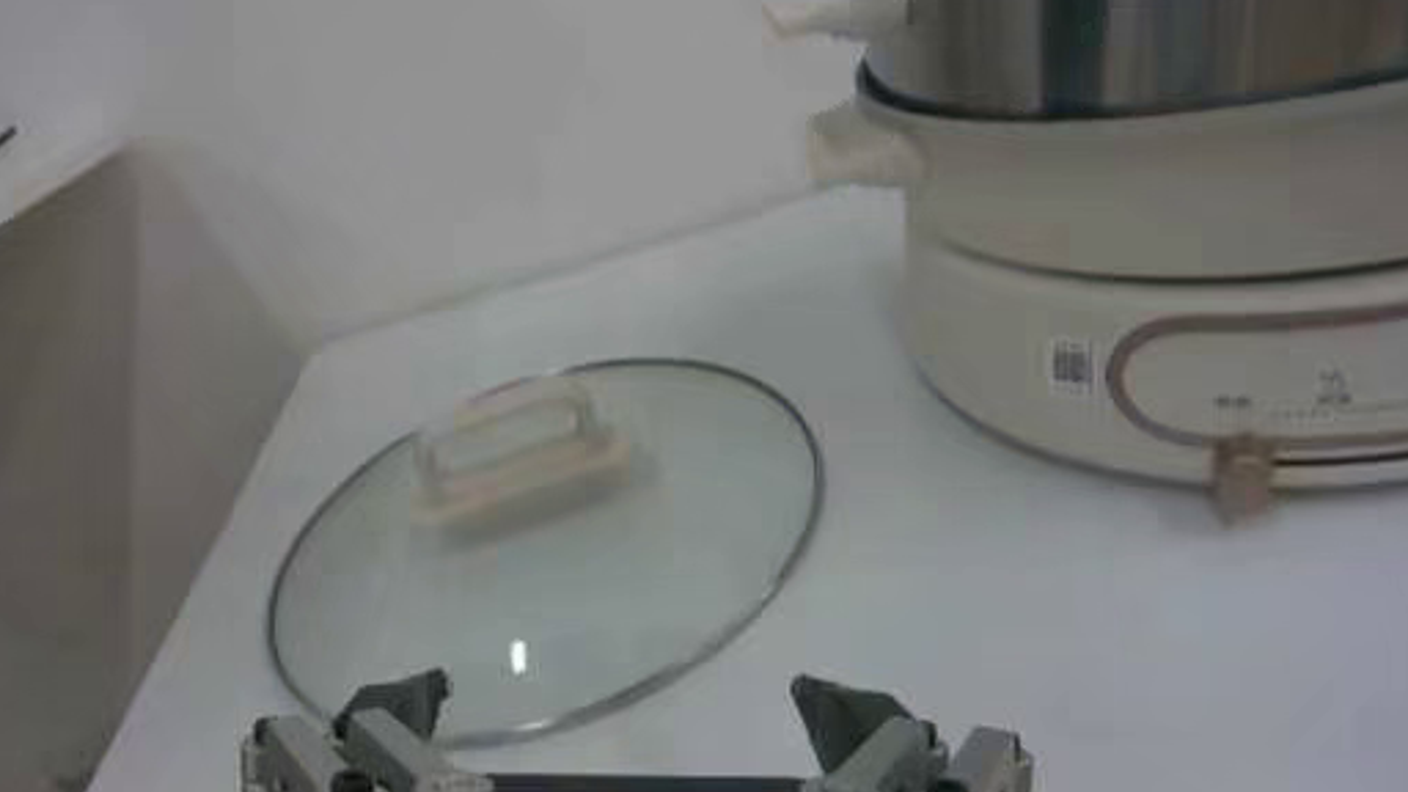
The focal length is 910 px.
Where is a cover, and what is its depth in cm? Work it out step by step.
Pixel: (545, 543)
Opposite edges: (283, 683), (804, 422)
Span in pixels = √((804 - 283)² + (683 - 422)²) = 583 px
Real span ≈ 27.3 cm
Distance = focal length × real span / span in pixels = 910 × 27.3 / 583 = 42.6 cm
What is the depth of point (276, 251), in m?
0.703
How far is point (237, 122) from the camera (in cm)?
64.9
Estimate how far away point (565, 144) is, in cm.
66.5
